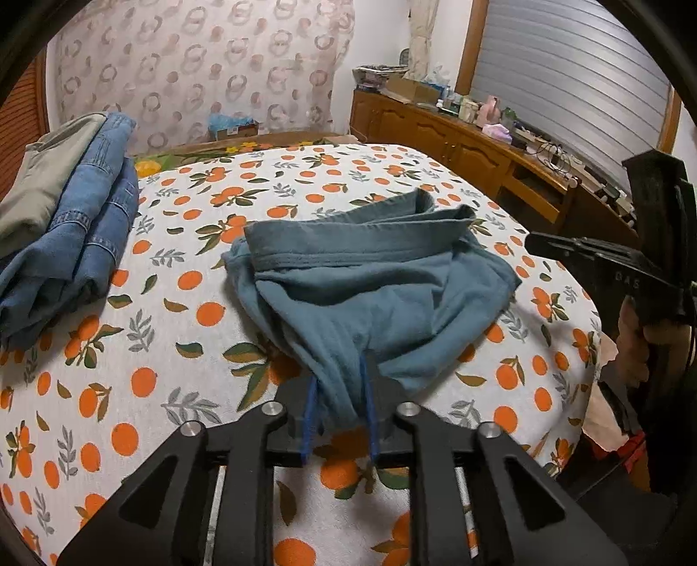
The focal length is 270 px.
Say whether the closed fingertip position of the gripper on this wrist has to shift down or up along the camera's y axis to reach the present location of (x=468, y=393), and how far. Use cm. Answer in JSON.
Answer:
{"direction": "down", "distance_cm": 2.8}

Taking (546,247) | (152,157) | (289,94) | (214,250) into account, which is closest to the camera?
(546,247)

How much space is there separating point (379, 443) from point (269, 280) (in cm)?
9.3

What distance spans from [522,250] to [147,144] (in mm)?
2150

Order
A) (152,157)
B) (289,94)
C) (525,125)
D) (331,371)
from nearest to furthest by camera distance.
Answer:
(331,371) < (152,157) < (525,125) < (289,94)

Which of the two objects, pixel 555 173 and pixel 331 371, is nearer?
pixel 331 371

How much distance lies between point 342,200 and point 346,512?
0.901 feet

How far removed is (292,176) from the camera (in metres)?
0.306

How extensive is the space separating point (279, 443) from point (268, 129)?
2.139m

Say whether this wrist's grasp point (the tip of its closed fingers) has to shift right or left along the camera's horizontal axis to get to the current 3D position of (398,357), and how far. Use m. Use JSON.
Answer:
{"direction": "right", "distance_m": 0.026}

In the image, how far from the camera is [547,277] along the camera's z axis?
249 mm

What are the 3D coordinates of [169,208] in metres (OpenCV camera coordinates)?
(-0.188, -0.093, 0.239)

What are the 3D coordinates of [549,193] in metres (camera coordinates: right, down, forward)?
(0.958, -0.463, 0.908)

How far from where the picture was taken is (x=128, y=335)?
0.457 ft

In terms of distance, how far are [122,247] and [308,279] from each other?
0.195 meters

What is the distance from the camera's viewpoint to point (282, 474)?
0.108 m

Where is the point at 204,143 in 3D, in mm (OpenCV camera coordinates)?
(-702, -766, 1092)

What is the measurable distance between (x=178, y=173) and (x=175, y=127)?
5.671ft

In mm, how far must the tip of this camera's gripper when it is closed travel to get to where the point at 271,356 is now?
46

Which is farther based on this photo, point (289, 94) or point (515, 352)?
point (289, 94)

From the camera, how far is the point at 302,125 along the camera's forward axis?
70.31 inches

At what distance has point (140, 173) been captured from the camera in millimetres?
823

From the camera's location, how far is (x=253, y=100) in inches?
58.75

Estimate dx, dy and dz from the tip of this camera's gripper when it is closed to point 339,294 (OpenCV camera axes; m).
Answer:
(-0.001, -0.034, -0.005)

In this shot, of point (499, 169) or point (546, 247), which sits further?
point (499, 169)

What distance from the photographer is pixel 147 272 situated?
0.582 feet

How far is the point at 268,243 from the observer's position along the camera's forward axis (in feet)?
0.422
